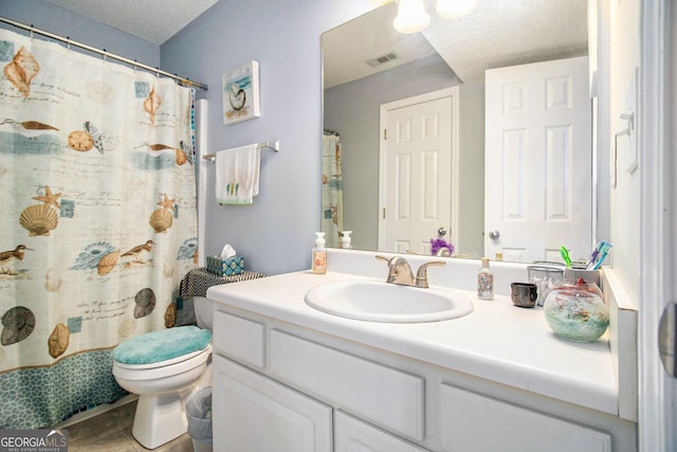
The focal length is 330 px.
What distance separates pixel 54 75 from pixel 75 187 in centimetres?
52

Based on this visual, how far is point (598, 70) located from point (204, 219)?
2004 millimetres

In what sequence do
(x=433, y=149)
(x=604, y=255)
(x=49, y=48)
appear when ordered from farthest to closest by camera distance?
1. (x=49, y=48)
2. (x=433, y=149)
3. (x=604, y=255)

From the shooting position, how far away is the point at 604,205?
2.87 feet

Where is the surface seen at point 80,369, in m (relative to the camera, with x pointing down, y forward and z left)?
(0.72, 1.64, 1.29)

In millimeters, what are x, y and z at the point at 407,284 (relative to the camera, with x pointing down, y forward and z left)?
(198, 1113, -236)

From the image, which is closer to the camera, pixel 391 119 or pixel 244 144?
pixel 391 119

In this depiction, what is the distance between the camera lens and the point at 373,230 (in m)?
1.35

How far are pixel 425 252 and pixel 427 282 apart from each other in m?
0.12

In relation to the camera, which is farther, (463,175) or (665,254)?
(463,175)

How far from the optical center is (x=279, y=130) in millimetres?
1650

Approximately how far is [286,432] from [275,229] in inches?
38.3

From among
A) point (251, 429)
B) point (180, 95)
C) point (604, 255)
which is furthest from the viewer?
point (180, 95)

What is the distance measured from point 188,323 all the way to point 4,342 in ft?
2.71

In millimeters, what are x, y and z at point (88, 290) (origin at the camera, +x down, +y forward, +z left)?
(327, 1654, 1266)

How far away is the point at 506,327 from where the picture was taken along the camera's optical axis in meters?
0.73

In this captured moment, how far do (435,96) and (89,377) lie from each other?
6.86 feet

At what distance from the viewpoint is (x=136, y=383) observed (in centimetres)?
133

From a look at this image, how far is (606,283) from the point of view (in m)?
0.70

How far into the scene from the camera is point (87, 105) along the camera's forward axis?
64.5 inches

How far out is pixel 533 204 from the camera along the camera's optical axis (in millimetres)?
983

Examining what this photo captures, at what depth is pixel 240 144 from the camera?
1.85 meters

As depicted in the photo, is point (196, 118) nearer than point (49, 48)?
No
